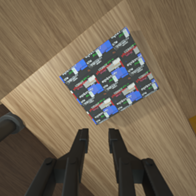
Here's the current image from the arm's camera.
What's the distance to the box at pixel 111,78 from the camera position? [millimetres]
333 mm

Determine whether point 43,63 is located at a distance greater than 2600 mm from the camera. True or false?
False

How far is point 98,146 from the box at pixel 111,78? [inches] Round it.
13 in

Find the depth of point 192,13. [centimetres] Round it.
91 cm

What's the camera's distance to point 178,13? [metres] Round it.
0.91 m

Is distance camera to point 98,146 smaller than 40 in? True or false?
True

